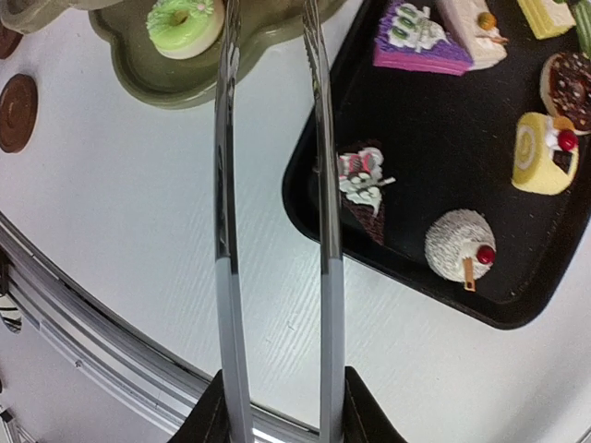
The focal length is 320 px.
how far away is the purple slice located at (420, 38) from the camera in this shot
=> 176 mm
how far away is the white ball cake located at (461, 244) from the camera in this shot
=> 198 mm
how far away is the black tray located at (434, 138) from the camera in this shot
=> 219 mm
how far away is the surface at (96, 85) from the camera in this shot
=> 272 mm
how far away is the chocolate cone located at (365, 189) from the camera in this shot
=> 198 mm
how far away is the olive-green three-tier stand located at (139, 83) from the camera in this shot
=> 251 mm
